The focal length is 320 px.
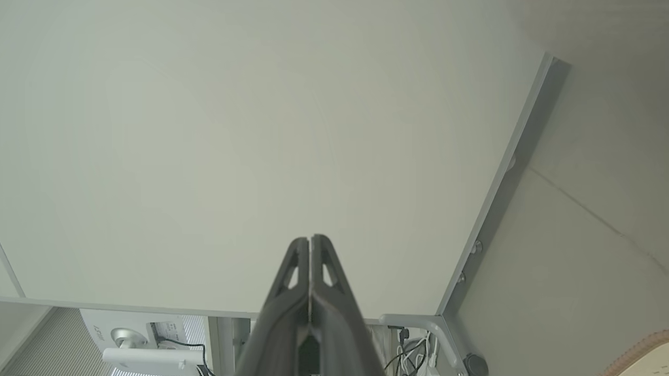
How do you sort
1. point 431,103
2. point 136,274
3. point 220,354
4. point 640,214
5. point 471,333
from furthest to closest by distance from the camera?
point 220,354
point 471,333
point 136,274
point 431,103
point 640,214

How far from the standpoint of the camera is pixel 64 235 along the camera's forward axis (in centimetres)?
69.9

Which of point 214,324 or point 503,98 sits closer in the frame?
point 503,98

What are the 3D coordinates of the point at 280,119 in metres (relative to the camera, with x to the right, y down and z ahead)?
(-0.109, -0.136, 0.654)

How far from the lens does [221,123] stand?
0.642 m

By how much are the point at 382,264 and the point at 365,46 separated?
51.7 centimetres

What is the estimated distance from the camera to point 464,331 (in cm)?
92.8

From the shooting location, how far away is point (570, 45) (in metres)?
0.286

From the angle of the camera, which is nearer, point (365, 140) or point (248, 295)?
point (365, 140)

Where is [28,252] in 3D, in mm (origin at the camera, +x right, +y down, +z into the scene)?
(-751, 154, 703)

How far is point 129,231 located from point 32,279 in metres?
0.329

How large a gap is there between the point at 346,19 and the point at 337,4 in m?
0.028

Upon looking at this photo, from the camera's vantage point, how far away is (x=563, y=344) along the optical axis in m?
0.609

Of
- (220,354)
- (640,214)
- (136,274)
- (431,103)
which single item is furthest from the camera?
(220,354)

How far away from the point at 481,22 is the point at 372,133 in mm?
269

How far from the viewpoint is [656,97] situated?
20.33 inches

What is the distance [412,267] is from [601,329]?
39.9 centimetres

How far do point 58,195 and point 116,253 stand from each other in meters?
0.183

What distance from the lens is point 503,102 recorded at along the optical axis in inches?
27.11

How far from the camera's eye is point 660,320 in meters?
0.457

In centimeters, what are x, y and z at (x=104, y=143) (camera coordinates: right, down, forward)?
(-46.9, -9.2, 62.6)

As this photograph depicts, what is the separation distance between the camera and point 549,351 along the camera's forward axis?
637 millimetres

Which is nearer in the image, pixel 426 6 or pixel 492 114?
pixel 426 6
